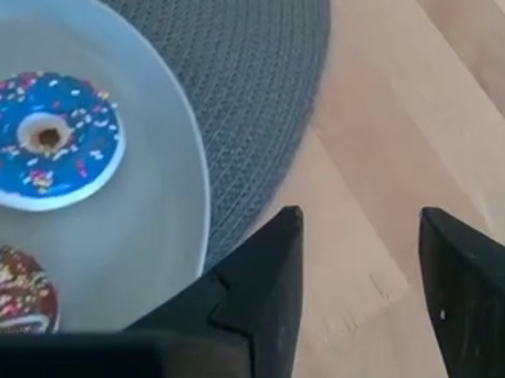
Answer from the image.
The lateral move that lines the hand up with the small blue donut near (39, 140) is 4.2 in to the left.
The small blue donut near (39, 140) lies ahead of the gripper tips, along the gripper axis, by 2.5 in.
